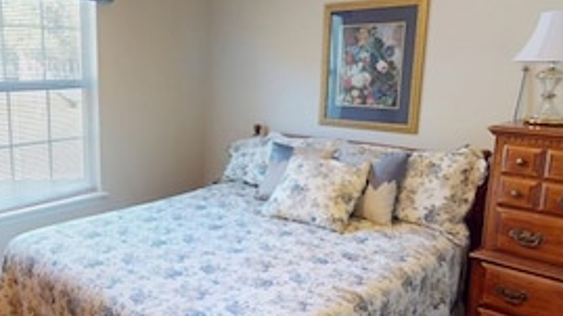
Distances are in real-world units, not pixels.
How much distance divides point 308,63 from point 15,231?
2076 mm

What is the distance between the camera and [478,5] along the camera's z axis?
9.36 feet

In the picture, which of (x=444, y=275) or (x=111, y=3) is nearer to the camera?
(x=444, y=275)

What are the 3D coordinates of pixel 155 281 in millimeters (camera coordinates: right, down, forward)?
(-462, 444, 1802)

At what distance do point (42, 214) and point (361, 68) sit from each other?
2082 mm

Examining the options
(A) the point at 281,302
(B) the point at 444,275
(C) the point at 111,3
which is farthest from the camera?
(C) the point at 111,3

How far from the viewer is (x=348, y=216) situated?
258 cm

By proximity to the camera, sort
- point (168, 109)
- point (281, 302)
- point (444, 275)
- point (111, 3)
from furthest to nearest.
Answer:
1. point (168, 109)
2. point (111, 3)
3. point (444, 275)
4. point (281, 302)

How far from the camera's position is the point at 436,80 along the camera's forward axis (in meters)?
3.01

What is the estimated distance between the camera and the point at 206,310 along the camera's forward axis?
1641mm

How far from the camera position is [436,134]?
306cm

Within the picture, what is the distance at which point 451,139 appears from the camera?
301 cm

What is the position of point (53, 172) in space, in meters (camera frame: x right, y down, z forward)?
(-1.41, 0.09, 2.94)

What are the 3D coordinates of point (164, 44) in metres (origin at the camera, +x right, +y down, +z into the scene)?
(-0.82, -0.77, 3.42)

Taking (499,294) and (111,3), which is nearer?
(499,294)

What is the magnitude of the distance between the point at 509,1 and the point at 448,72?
1.37 feet

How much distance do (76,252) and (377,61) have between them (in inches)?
79.7

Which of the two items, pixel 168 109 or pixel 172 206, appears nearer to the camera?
pixel 172 206

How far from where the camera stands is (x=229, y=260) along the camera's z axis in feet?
6.72

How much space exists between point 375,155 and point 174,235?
118 cm

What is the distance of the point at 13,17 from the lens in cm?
258

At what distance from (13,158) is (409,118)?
2257 mm

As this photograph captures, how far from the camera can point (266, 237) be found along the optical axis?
2.34 meters
